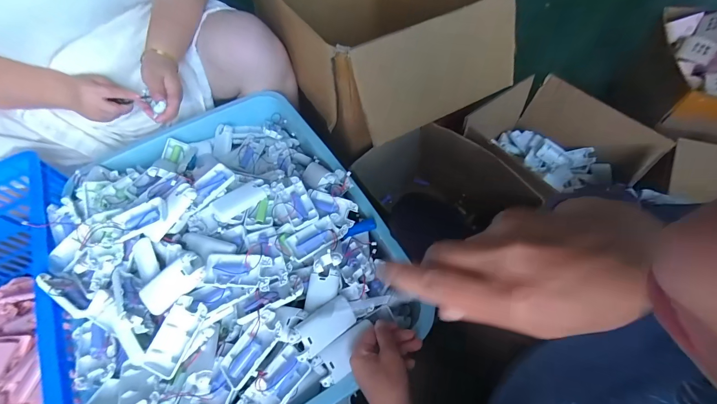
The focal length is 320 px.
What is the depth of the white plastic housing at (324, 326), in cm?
42.0
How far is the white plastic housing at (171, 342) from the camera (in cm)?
40.8
